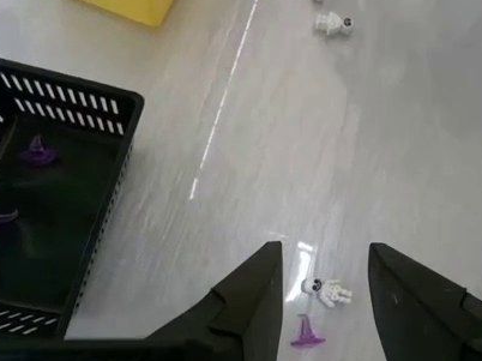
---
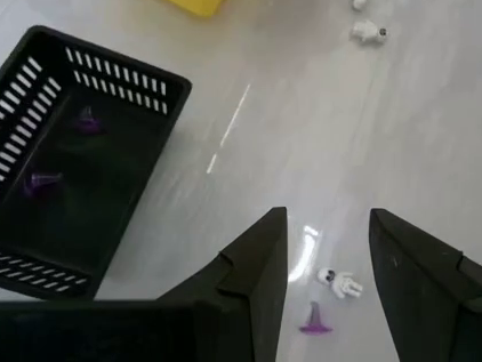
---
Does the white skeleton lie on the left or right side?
Right
